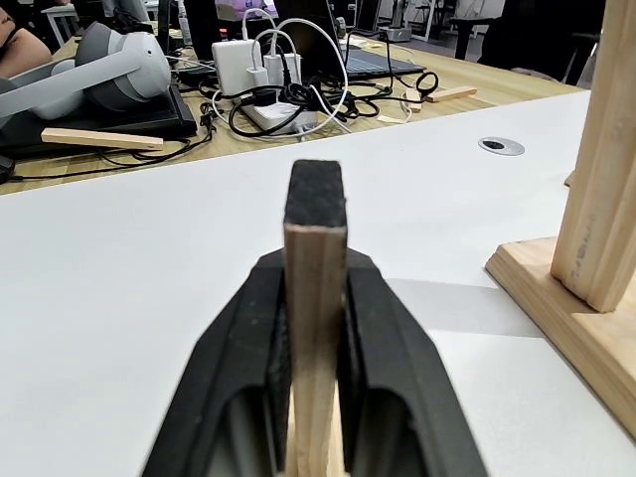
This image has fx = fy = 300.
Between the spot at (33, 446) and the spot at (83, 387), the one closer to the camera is the spot at (33, 446).
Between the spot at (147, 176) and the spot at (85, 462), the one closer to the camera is the spot at (85, 462).
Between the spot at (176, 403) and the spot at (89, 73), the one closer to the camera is the spot at (176, 403).
